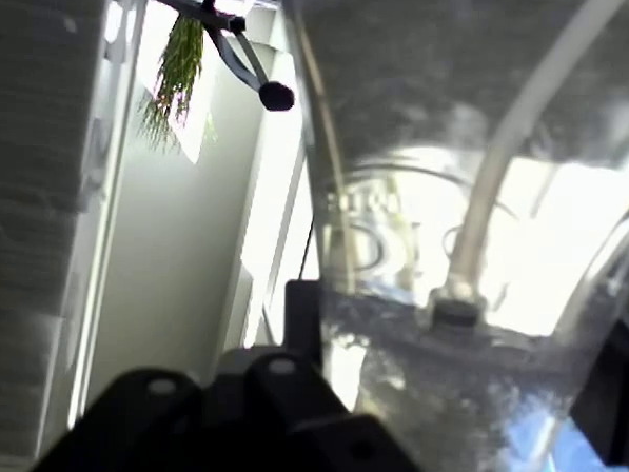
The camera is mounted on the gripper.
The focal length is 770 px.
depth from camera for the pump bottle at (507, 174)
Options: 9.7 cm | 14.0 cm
14.0 cm
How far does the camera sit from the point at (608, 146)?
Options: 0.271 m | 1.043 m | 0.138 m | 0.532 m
0.138 m
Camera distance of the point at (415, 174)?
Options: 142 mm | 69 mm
142 mm
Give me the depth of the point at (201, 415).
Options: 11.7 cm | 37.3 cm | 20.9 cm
11.7 cm
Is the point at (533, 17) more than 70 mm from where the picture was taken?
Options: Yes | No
Yes
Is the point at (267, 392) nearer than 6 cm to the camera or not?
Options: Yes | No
No
